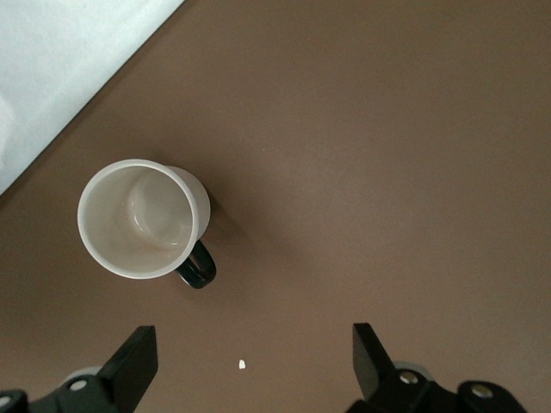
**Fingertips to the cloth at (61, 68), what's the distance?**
0.328 meters

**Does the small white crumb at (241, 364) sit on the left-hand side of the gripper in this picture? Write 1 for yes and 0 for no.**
1

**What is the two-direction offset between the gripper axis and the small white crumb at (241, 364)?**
Left by 0.027 meters, down by 0.135 meters

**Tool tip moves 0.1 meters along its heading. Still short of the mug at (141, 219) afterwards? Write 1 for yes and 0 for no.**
1

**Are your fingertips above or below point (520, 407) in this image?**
Above

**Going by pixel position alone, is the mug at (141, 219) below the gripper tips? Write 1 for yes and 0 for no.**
0

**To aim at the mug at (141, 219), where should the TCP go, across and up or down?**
Left by 0.130 meters, up by 0.026 meters

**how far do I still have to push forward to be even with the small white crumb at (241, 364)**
0.186 meters

